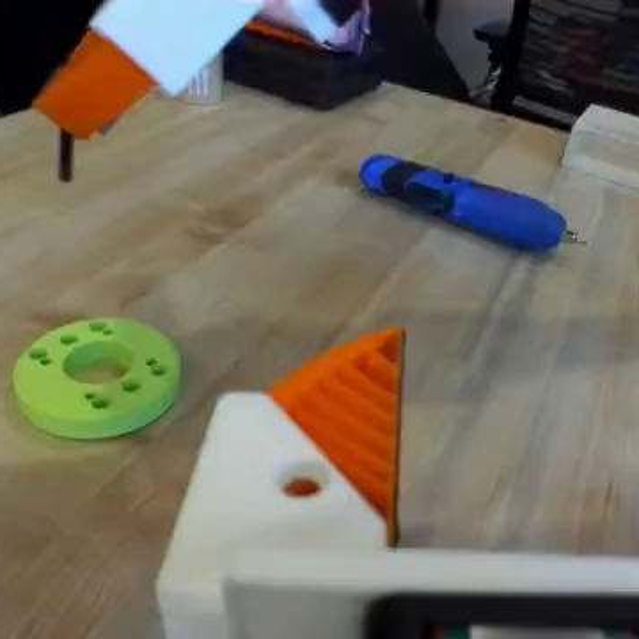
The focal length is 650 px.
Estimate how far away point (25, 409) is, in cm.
35.0
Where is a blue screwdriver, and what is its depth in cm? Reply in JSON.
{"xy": [487, 210], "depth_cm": 59.0}
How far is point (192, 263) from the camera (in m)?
0.506
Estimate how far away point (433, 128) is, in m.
0.841
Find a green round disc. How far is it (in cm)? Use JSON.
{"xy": [96, 371], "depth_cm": 38.7}
